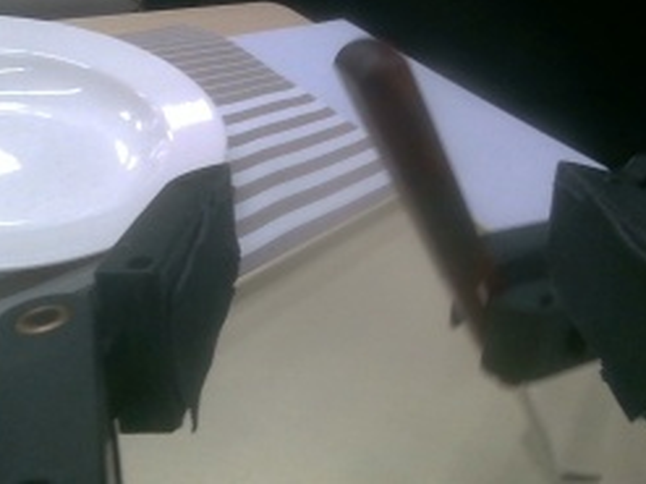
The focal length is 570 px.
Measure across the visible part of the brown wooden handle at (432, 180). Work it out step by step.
Actual span ≈ 1.1 cm
Edge pixels: (401, 197), (452, 170)
Apparent span = √((452 - 401)² + (197 - 170)²) = 58 px
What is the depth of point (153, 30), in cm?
50.1
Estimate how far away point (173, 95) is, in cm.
34.1
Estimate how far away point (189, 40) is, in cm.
48.7
